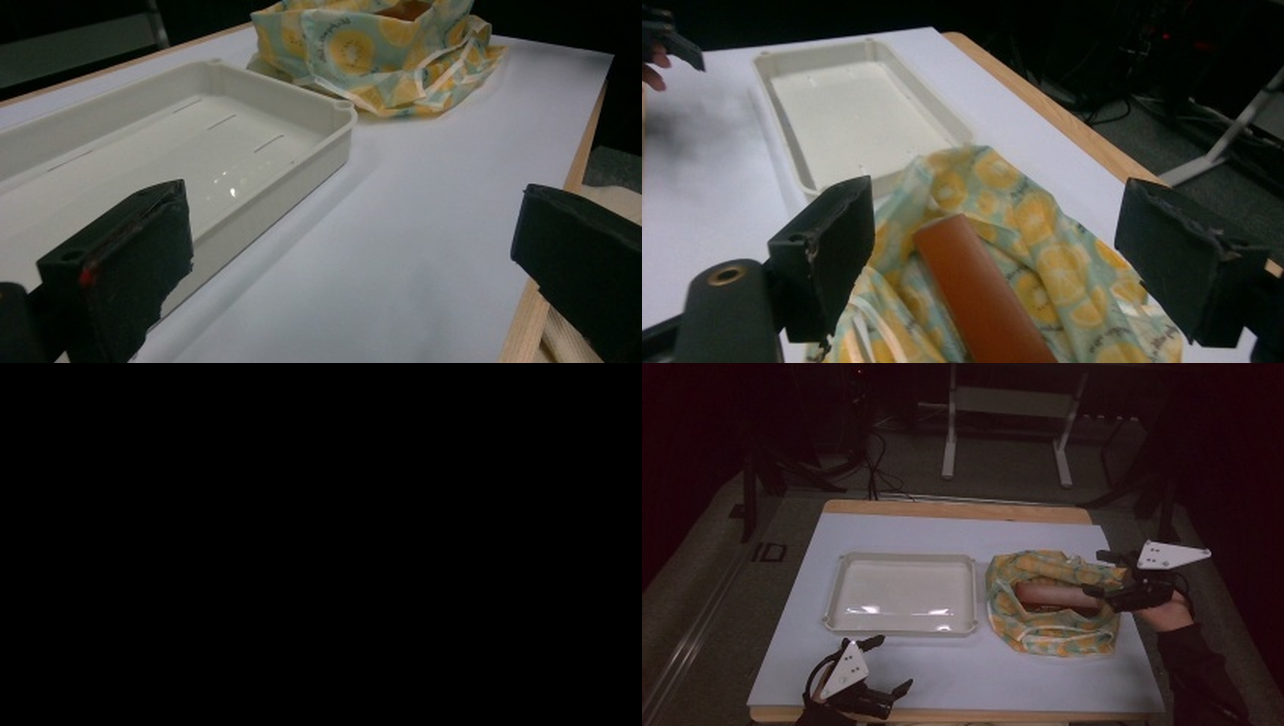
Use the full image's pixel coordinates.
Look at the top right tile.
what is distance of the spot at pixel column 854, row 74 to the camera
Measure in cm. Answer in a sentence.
Seen from the camera, the spot at pixel column 854, row 74 lies at a depth of 54.4 centimeters.
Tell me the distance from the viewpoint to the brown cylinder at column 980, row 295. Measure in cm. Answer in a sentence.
The z-distance from the camera to the brown cylinder at column 980, row 295 is 23.8 centimeters.
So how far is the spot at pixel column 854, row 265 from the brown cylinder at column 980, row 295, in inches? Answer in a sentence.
The straight-line distance between the spot at pixel column 854, row 265 and the brown cylinder at column 980, row 295 is 6.8 inches.
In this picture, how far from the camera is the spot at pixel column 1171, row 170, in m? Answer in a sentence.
From the lens, the spot at pixel column 1171, row 170 is about 1.498 meters away.
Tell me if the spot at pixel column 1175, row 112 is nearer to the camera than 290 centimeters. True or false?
true
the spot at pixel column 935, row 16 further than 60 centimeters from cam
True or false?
true
